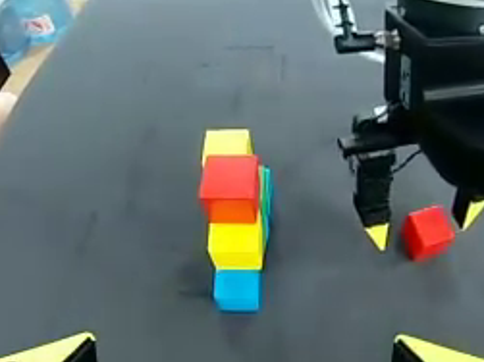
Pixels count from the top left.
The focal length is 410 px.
1. Please compute the straight-line distance between the red cube near x=230, y=193 and the yellow cube near x=234, y=243. Measure in mm.
About 33 mm.
2. Determine whether the red cube near x=230, y=193 is narrower than 80 mm.
Yes.
